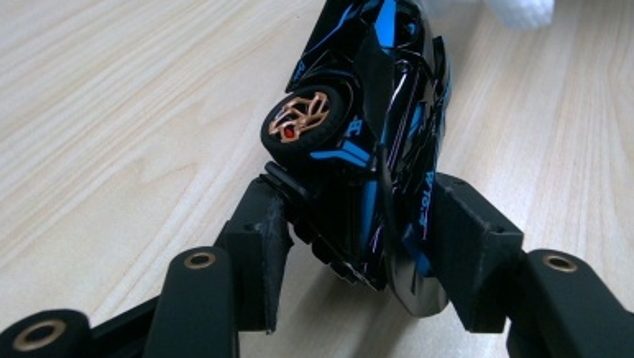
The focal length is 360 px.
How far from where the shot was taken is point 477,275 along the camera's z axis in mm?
70

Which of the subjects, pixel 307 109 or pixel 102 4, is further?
pixel 102 4

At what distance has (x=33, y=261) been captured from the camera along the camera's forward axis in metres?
0.13

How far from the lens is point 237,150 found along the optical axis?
0.16 metres

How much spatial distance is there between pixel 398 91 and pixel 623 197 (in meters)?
0.13

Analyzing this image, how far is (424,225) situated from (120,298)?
0.341ft

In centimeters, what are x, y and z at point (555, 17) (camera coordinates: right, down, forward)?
(14.7, -9.9, 21.3)

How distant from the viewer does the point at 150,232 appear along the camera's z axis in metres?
0.14

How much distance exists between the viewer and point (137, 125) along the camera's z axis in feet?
0.54

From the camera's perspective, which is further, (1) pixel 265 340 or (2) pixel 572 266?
(1) pixel 265 340

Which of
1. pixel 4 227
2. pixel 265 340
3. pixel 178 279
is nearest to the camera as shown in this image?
pixel 178 279

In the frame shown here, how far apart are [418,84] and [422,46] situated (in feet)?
0.04

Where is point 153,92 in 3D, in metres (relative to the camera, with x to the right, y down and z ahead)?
(-0.080, -0.042, 0.176)

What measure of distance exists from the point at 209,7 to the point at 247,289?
198 millimetres

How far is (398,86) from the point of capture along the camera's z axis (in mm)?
85

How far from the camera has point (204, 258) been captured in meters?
0.07

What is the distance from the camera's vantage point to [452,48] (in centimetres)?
19.6

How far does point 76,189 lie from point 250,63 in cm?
10.0

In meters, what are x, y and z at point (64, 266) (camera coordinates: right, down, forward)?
(-0.090, 0.031, 0.129)

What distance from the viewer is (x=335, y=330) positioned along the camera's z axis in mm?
117

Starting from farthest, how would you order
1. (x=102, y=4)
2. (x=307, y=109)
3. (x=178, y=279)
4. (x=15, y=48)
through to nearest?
(x=102, y=4)
(x=15, y=48)
(x=307, y=109)
(x=178, y=279)

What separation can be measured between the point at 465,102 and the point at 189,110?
133mm
